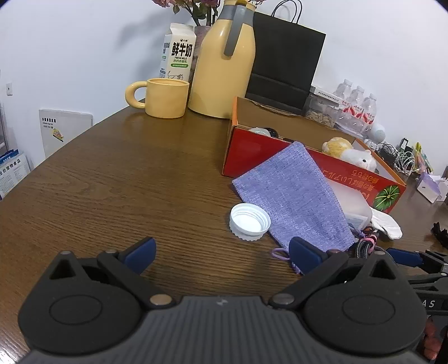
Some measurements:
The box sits 10.3 inches from the camera.
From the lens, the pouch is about 8.8 inches away.
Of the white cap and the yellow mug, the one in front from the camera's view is the white cap.
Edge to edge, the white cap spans 1.6 inches.
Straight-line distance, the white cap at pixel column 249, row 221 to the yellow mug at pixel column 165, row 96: 12.7 inches.
